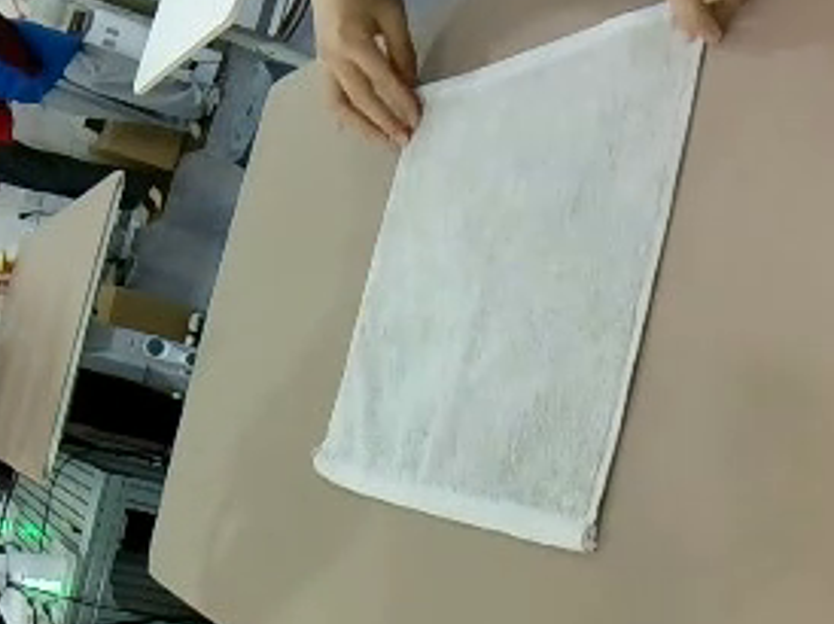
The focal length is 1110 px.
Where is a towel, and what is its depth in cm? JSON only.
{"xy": [518, 293], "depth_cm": 70.5}
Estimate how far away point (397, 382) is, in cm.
82.3
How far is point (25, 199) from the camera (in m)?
5.02
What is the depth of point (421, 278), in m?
0.83
